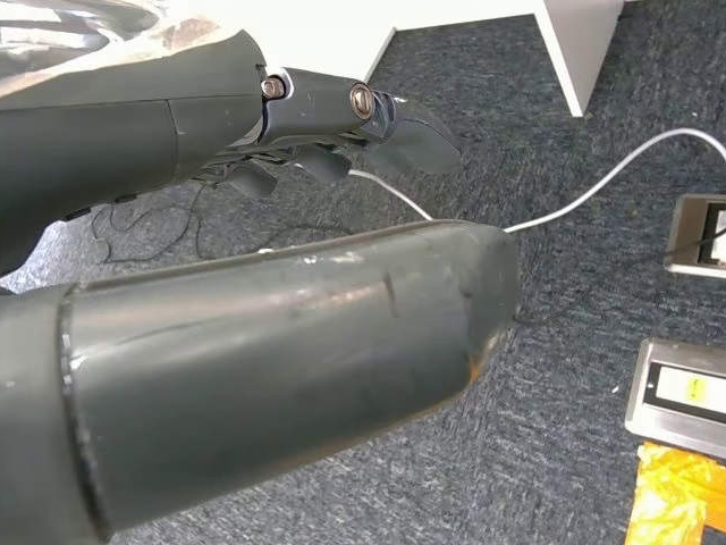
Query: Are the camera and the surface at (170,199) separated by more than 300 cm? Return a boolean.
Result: false
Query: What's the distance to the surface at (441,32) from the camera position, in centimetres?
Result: 101.8 cm
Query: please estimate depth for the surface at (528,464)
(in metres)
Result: 0.566 m
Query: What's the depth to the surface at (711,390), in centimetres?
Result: 53.6 cm
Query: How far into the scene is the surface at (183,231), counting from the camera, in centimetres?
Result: 105.4 cm
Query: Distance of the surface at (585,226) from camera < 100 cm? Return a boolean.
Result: true
